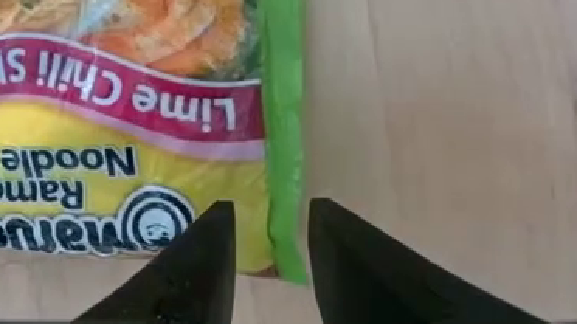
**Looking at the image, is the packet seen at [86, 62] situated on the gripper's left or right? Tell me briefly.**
Left, that's it.

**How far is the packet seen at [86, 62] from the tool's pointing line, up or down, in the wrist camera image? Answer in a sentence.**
Offset is 27 mm up.

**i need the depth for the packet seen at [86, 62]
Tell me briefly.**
Maybe 132 mm.

